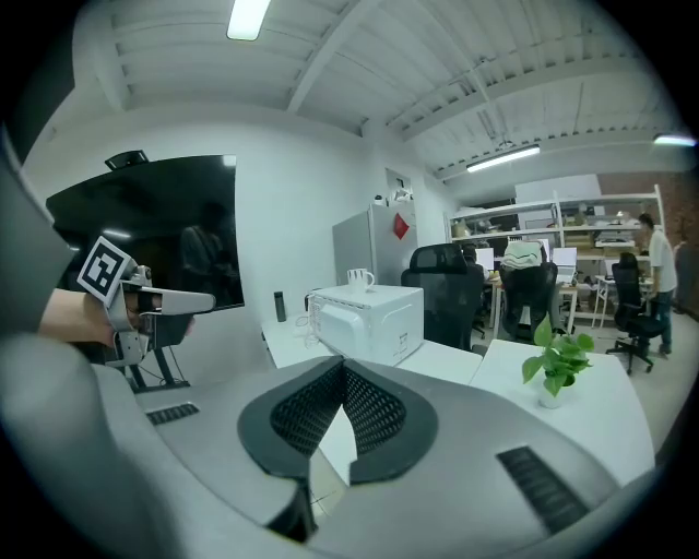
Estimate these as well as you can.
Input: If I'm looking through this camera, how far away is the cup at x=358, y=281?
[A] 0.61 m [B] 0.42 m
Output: A
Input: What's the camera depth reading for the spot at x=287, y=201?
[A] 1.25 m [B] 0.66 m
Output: A
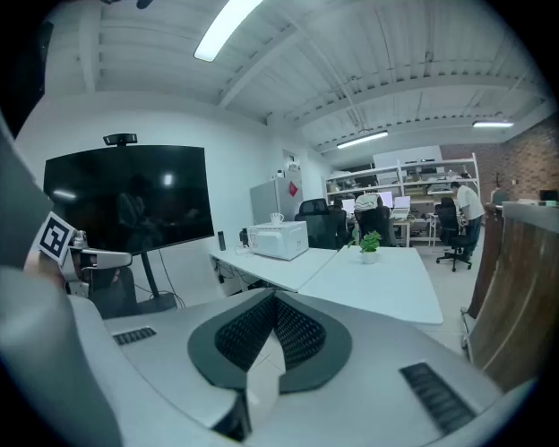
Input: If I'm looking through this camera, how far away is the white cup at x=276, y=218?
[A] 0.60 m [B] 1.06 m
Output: B
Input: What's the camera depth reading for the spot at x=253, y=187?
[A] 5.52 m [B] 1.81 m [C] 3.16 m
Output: B
